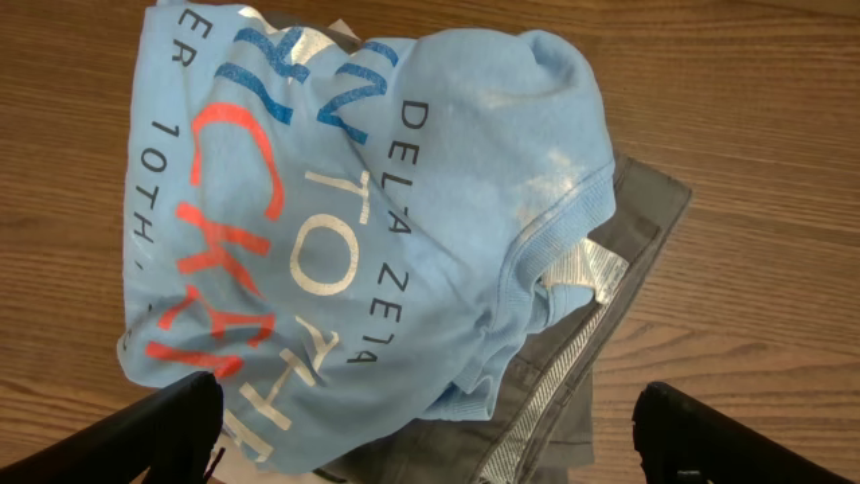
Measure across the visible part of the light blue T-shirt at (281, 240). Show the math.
True size ≈ 20.4 cm
Edges: (125, 227), (550, 263)
Size in the image = √((550 − 125)² + (263 − 227)²) = 427 px
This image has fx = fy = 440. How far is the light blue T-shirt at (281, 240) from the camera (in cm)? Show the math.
Depth = focal length × true size ÷ size in the image = 440 × 20.4 ÷ 427 = 21.0 cm
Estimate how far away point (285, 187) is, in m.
0.20
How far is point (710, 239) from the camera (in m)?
0.32
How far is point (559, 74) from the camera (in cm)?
18.6
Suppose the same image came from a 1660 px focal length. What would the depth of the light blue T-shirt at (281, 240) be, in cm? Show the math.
Depth = focal length × true size ÷ size in the image = 1660 × 20.4 ÷ 427 = 79.3 cm
